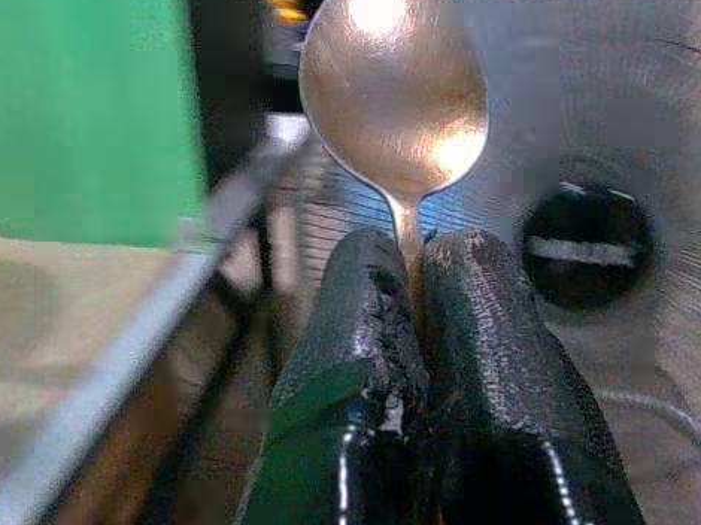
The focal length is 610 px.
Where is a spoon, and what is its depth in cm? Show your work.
Location: (391, 84)
Edge pixels: (345, 167), (485, 90)
Span in the image = sqrt((485 - 345)**2 + (167 - 90)**2) = 160 px
Real span ~ 3.5 cm
Depth = focal length * real span / span in the image = 610 * 3.5 / 160 = 13.3 cm
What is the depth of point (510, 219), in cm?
43.9
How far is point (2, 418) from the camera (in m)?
0.306
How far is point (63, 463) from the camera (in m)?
0.283
